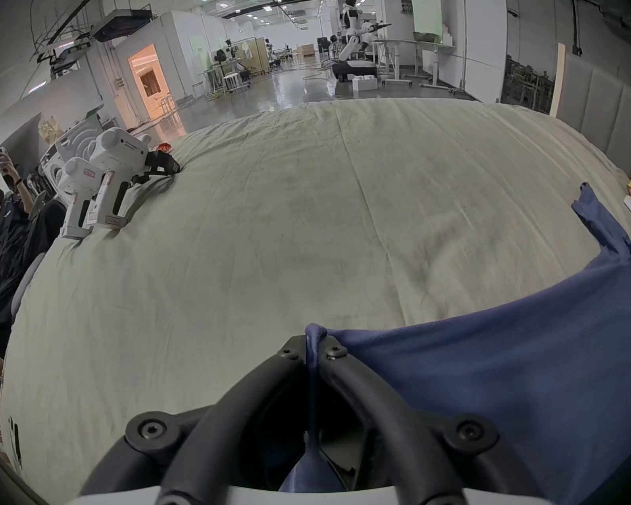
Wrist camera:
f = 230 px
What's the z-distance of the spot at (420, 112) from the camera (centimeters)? About 47.5cm.
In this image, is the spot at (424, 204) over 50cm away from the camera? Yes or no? No.
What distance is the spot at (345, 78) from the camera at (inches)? About 108.2in.
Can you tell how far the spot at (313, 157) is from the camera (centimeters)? About 36.7cm.
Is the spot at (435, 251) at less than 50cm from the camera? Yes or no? Yes.
